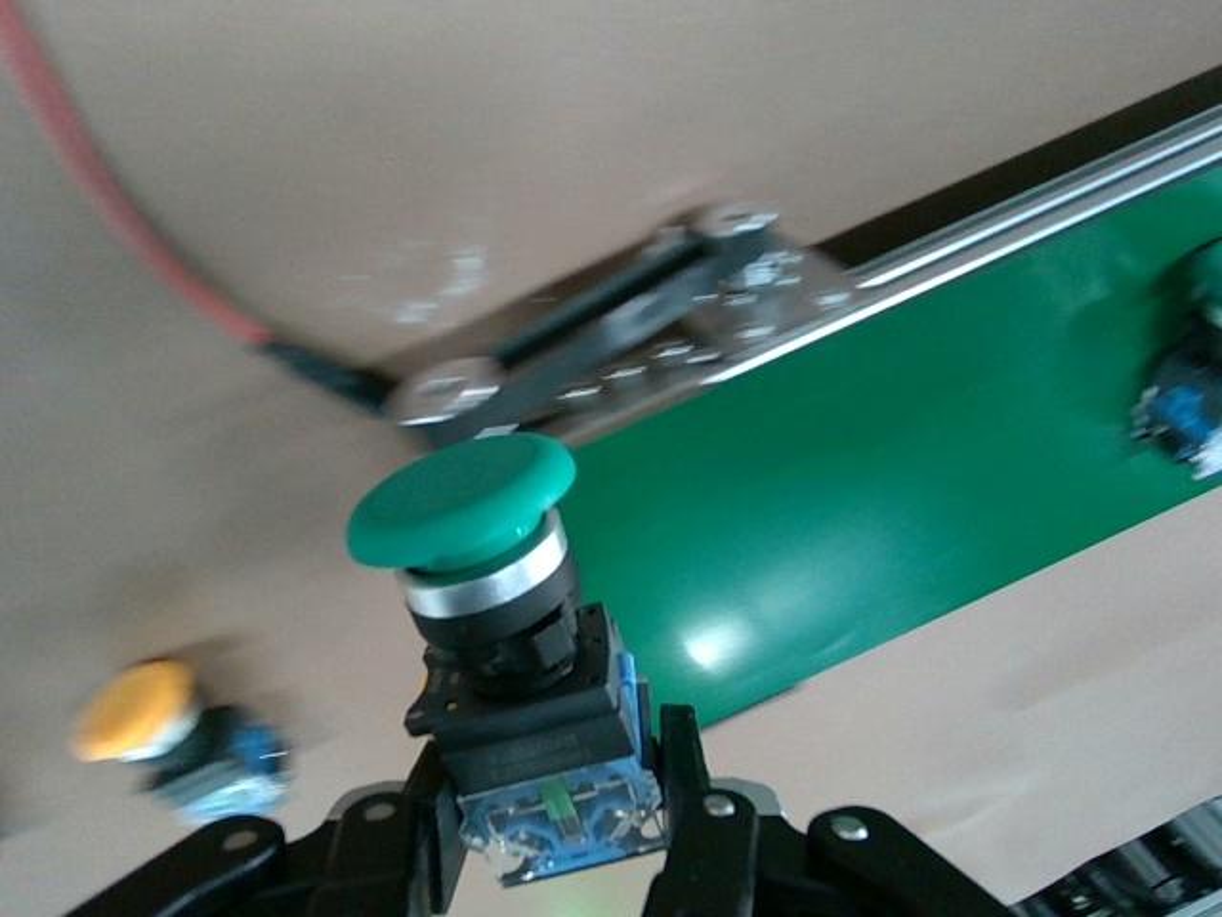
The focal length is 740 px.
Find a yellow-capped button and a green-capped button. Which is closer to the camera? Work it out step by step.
Yellow-capped button: pixel (142, 705), depth ≈ 27.3 cm
Green-capped button: pixel (464, 505), depth ≈ 11.4 cm
Comparison: 11.4 < 27.3
Closer to the camera: green-capped button
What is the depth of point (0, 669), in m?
0.277
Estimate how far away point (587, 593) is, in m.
0.242
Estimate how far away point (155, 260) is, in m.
0.217
